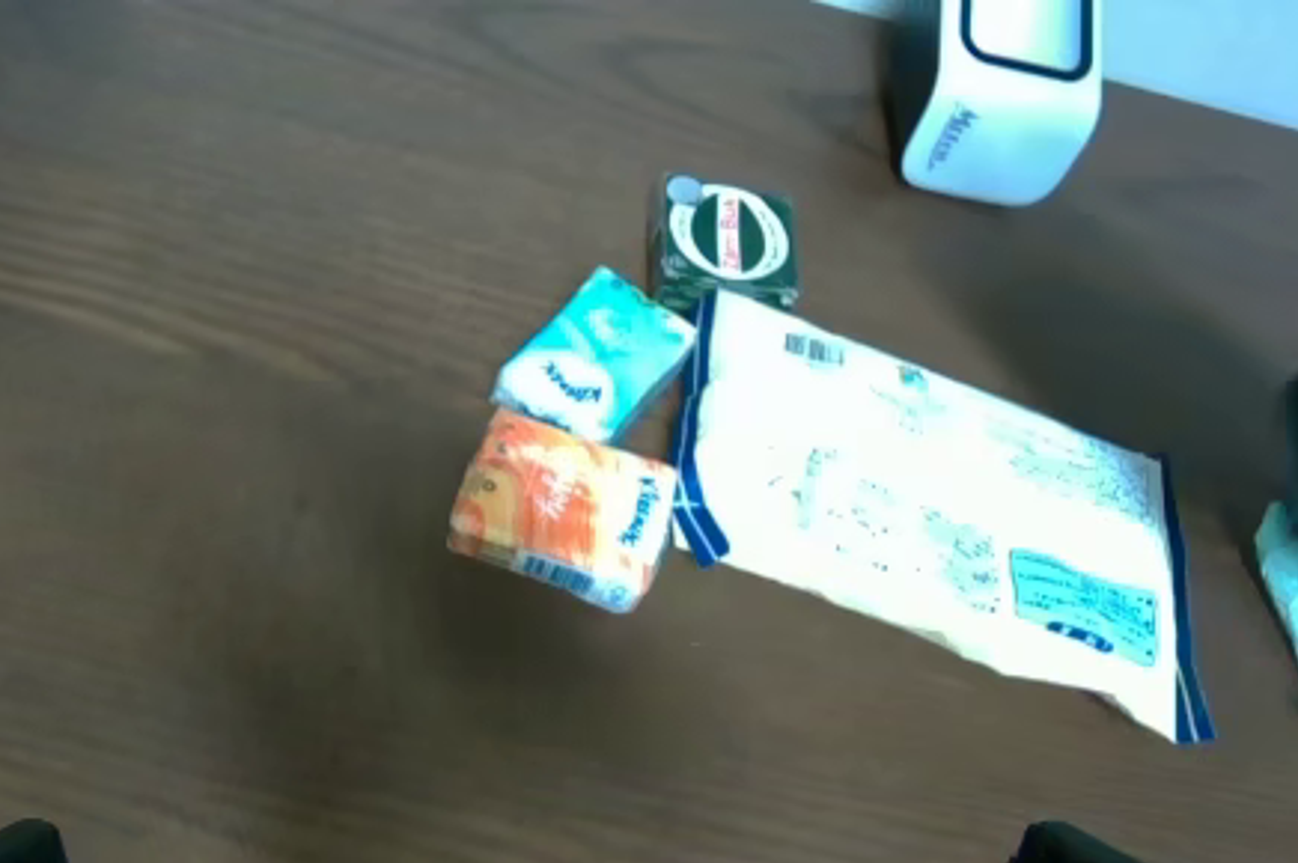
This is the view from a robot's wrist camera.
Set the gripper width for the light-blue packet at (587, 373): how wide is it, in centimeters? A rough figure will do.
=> 5 centimeters.
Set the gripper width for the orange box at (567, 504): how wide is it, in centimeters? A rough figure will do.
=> 7 centimeters.
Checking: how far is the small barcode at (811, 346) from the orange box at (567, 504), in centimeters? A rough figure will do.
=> 12 centimeters.
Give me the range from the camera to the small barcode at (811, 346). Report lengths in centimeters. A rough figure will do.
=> 38 centimeters.
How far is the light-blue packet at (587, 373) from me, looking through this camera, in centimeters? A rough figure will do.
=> 37 centimeters.
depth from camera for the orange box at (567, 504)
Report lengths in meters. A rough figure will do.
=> 0.35 meters.
